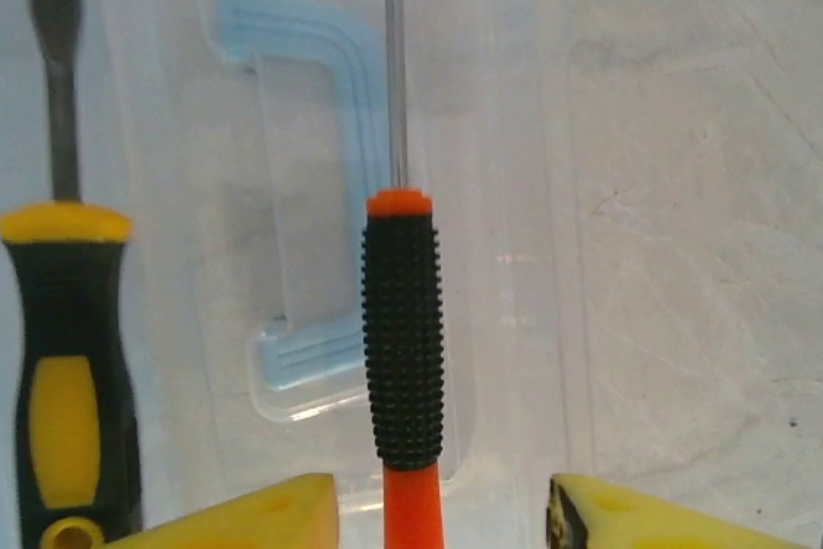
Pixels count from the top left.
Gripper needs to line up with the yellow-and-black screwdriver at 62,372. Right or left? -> left
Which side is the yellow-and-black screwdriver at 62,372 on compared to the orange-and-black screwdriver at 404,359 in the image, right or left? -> left
